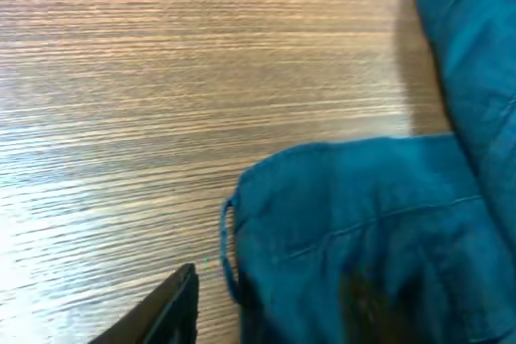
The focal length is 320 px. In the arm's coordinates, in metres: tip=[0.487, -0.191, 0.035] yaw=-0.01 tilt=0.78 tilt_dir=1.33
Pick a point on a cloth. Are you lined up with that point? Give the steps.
Cloth: at (400, 235)
Spot straight below the gripper: (245, 275)
Error right in the image: about 0.073 m
Error up in the image: about 0.019 m
Image right, in the arm's axes = (cos(yaw), sin(yaw)) = (cos(-0.01), sin(-0.01)) = (1.000, -0.010)
Image up, in the arm's axes = (-sin(yaw), cos(yaw)) = (0.010, 1.000)
Move = error right * image right + error up * image up = 0.073 * (1.000, -0.010) + 0.019 * (0.010, 1.000) = (0.073, 0.018) m
Target = tip + move = (0.487, -0.191) + (0.073, 0.018) = (0.560, -0.173) m
Distance to move = sqrt(0.073^2 + 0.018^2) = 0.075 m
Lined up (within 0.02 m)? 0.075 >= 0.02, so no
